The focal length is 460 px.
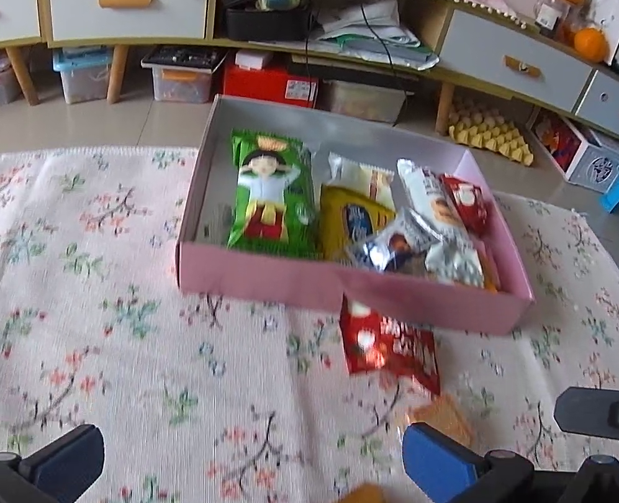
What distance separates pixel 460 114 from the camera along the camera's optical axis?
1.287 metres

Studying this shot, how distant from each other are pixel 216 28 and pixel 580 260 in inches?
34.84

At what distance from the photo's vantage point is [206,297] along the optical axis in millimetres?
296

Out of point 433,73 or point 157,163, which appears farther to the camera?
point 433,73

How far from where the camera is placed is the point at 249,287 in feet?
0.955

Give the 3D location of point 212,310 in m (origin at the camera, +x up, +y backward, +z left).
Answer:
(-0.037, -0.289, 0.062)

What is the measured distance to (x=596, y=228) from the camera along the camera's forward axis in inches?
45.80

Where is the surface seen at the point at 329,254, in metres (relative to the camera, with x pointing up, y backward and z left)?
(-0.002, -0.306, -0.014)

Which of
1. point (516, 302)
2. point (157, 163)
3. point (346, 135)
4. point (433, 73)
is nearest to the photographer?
point (516, 302)

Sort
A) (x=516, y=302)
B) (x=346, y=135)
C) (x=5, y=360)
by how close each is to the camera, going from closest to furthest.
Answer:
(x=5, y=360) → (x=516, y=302) → (x=346, y=135)

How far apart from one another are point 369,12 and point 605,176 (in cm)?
90.3

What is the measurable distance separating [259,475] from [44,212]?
0.833 ft

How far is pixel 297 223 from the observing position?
0.272 metres

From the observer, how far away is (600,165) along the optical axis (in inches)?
49.00

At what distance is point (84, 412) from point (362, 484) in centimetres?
16.0

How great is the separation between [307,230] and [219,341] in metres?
0.085

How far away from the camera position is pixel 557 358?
332 mm

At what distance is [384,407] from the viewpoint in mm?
271

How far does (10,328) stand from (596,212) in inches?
58.00

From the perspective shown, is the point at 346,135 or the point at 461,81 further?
the point at 461,81

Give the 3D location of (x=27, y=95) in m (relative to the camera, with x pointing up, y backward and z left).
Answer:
(0.437, -0.994, 0.707)

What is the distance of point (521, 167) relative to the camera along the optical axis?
1.258 meters

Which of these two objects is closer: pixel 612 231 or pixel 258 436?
pixel 258 436
